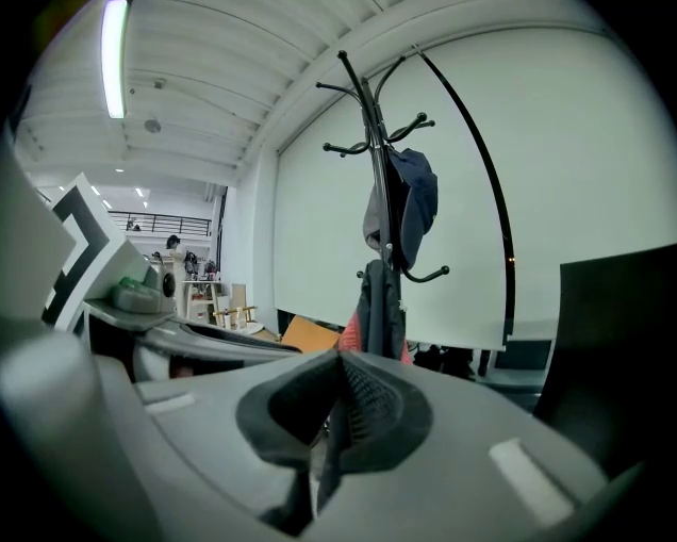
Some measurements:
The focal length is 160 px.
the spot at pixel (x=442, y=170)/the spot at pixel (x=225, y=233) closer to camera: spot at pixel (x=442, y=170)
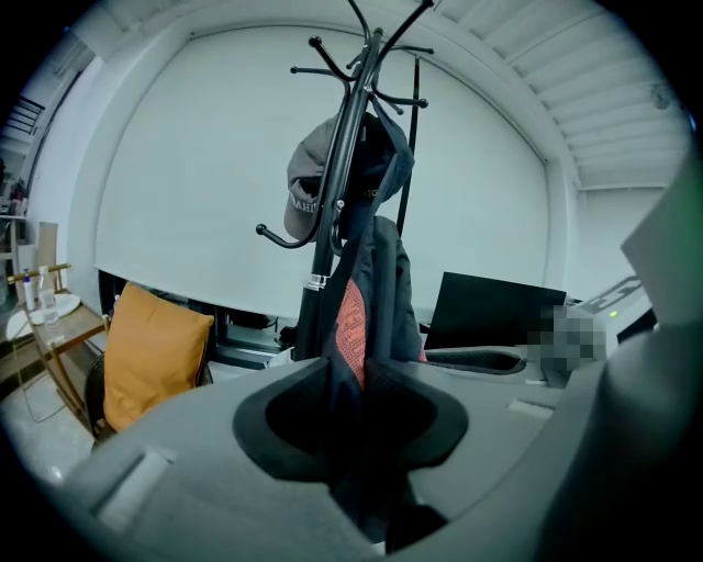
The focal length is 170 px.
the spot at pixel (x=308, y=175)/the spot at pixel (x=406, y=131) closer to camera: spot at pixel (x=308, y=175)
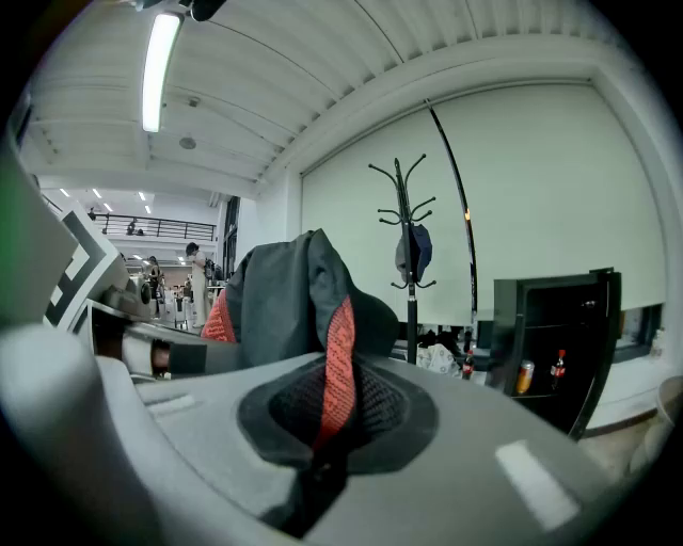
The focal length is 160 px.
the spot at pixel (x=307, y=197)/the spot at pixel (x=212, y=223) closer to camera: spot at pixel (x=307, y=197)
